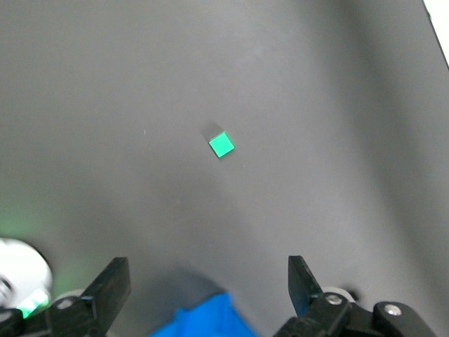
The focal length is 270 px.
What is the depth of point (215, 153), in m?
0.559
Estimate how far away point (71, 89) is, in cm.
53.1
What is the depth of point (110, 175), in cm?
57.5
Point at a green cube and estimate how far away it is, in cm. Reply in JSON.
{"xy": [222, 145], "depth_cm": 54.8}
